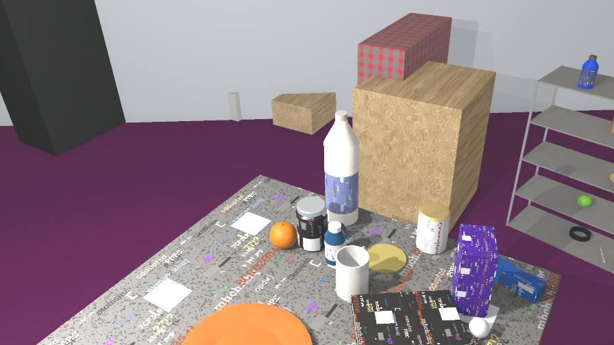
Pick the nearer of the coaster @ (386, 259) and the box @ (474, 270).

The box, it seems.

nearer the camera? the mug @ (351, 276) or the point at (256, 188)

The closer one is the mug @ (351, 276).

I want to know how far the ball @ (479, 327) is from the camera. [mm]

The depth is 994 millimetres.

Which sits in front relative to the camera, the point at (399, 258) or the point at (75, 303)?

The point at (399, 258) is nearer the lens.

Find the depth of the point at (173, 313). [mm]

1104 millimetres, roughly.

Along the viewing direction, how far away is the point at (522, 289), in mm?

About 1092 millimetres from the camera.

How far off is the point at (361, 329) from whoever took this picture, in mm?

Around 1003 millimetres.

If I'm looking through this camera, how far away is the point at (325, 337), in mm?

Estimated at 1032 millimetres.

